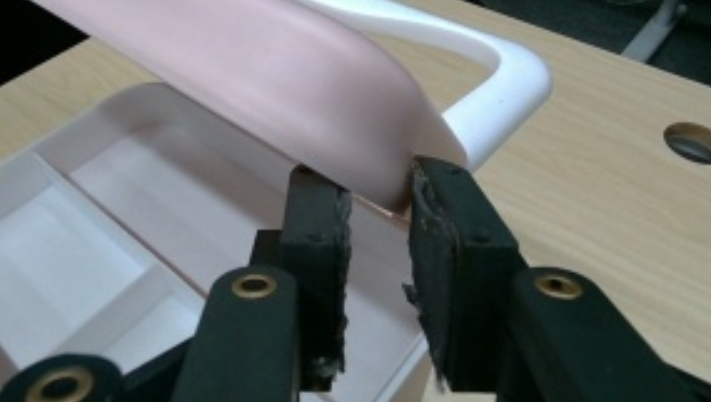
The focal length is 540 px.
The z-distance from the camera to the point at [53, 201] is 274mm.
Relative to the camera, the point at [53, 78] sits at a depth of 507mm.
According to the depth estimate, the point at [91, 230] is 264mm from the camera.
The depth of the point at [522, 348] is 69mm.
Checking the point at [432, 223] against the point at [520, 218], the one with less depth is the point at [432, 223].
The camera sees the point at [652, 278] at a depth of 372mm.
